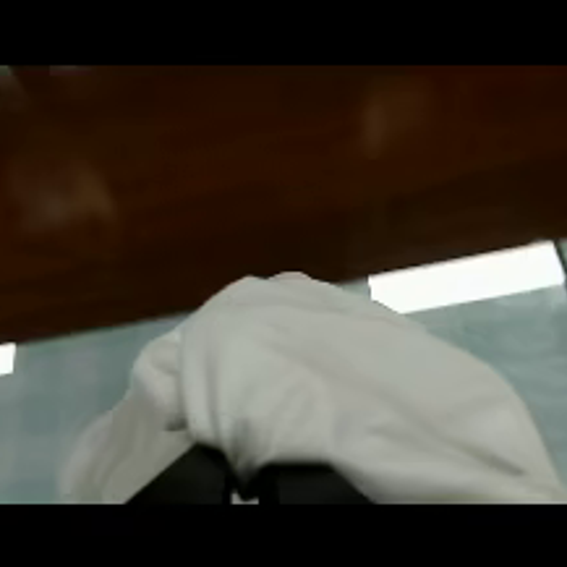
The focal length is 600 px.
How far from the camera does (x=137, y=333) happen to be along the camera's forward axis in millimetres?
564

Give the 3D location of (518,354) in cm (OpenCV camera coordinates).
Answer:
(19.4, 5.9, 50.8)

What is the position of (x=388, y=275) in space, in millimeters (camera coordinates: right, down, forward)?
(96, -7, 565)

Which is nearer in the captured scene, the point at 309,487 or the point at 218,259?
the point at 309,487

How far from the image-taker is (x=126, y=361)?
54.9 cm

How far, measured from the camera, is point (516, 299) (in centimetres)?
53.6

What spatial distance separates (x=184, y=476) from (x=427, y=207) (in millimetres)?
503

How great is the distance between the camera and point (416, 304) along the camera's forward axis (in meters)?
0.545

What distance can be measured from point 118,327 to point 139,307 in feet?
0.095

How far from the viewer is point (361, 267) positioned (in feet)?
1.882

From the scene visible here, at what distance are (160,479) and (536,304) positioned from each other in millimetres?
463

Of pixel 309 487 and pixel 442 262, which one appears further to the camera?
pixel 442 262

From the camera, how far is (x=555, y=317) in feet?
1.711

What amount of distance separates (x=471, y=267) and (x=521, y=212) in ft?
0.254

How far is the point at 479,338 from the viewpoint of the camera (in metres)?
0.519

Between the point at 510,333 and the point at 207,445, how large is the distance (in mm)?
413

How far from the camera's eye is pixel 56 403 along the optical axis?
1.760 ft

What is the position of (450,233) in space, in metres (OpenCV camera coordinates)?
(0.157, -0.046, 0.582)

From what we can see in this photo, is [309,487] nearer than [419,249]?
Yes

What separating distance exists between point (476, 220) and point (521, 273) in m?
0.068

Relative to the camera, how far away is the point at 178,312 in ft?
1.877
